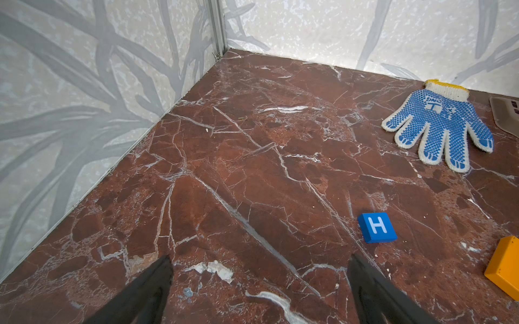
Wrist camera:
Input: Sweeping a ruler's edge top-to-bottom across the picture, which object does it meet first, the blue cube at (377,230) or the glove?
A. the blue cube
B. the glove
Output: B. the glove
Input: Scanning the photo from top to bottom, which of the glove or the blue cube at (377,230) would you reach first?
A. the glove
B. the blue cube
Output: A. the glove
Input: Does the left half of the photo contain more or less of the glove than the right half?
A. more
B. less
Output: B. less
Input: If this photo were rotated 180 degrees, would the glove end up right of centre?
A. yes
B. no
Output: B. no
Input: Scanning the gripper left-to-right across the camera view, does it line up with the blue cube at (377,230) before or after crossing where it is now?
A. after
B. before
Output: A. after
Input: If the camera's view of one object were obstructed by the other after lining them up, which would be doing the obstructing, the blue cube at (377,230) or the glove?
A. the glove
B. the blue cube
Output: B. the blue cube
